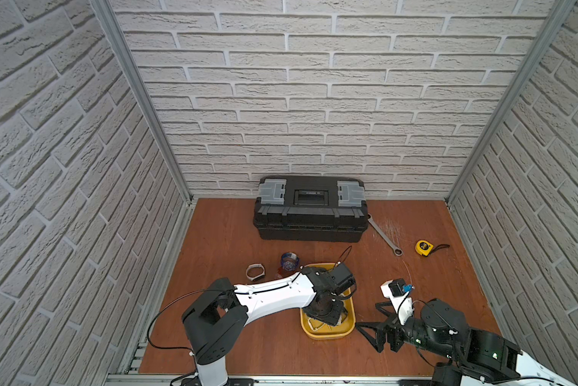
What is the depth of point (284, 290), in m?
0.549
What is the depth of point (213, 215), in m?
1.176
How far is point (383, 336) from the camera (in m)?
0.585
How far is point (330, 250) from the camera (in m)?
1.059
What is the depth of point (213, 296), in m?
0.482
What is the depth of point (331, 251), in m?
1.057
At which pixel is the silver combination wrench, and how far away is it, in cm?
(397, 251), 105.4 cm
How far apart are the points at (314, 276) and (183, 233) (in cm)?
72.4
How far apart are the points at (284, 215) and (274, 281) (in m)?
0.427
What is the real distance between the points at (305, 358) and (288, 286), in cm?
38.0
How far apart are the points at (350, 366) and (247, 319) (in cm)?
48.8
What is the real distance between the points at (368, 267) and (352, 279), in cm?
34.1
